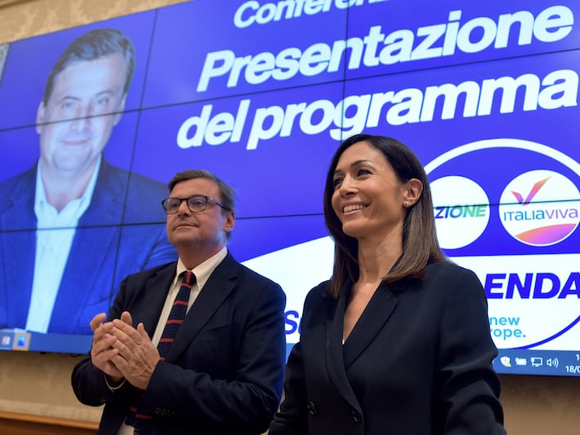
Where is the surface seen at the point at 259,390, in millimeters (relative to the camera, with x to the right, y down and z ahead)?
(-91, 517, 1648)

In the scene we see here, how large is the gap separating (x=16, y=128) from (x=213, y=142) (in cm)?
169

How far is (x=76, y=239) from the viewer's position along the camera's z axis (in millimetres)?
3447

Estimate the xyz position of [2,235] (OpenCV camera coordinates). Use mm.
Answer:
(-1923, 123, 3691)

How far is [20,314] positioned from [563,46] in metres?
3.38

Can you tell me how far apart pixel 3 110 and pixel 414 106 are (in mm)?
3062

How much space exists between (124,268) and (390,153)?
2.27 m

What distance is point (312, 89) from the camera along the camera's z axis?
3.13m

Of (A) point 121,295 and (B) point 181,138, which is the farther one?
(B) point 181,138

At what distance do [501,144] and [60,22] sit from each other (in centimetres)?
368

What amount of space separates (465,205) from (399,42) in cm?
104

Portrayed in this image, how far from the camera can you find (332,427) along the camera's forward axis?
1.15 meters

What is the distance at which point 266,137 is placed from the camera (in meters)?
3.13

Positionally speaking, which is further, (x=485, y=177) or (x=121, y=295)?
(x=485, y=177)

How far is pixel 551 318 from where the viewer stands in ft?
7.45

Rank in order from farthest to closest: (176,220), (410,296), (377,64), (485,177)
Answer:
(377,64)
(485,177)
(176,220)
(410,296)

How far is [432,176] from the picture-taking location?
2644 mm

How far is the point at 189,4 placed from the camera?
12.3 ft

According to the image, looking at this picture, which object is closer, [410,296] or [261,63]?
[410,296]

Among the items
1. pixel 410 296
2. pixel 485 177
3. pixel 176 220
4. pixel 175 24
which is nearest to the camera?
pixel 410 296

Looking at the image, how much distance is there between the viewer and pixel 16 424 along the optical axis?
11.0ft

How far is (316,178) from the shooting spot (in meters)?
2.91

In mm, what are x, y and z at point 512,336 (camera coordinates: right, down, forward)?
(932, 499, 2315)
